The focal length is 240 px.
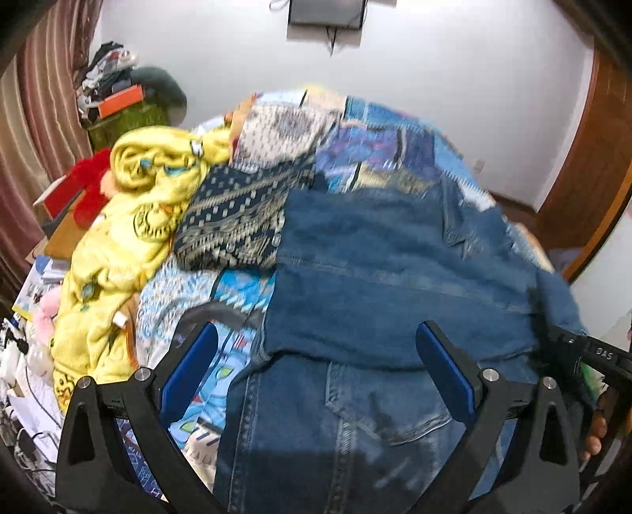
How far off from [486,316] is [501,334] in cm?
3.3

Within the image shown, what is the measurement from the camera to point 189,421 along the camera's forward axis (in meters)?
0.169

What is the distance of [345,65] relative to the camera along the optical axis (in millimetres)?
1053

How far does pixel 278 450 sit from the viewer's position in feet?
0.412

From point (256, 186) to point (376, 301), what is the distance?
26.3 centimetres

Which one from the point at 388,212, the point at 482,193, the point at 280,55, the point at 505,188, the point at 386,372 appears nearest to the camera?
the point at 386,372

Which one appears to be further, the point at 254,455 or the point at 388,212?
the point at 388,212

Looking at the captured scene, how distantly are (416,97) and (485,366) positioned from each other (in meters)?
1.507

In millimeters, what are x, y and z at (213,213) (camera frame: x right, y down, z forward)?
(-152, -62, 331)

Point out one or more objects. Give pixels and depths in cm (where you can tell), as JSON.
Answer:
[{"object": "dark blue patterned cloth", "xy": [233, 221], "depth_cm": 32.4}, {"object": "chest pocket", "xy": [379, 403], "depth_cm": 16.3}, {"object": "yellow garment", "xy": [130, 221], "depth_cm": 31.3}, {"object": "denim jacket", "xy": [395, 285], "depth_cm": 25.9}, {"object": "television", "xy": [325, 14]}, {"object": "patchwork quilt", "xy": [379, 146], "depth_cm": 52.9}]

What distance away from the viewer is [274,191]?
0.361 metres

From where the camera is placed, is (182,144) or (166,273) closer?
(166,273)

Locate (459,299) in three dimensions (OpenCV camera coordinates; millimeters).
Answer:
(174, 54, 253)

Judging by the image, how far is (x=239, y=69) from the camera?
3.492 ft

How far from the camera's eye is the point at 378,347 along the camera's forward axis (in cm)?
20.7

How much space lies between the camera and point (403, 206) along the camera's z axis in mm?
301

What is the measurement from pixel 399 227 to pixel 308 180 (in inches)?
5.71

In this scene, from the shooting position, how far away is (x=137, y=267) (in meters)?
0.281
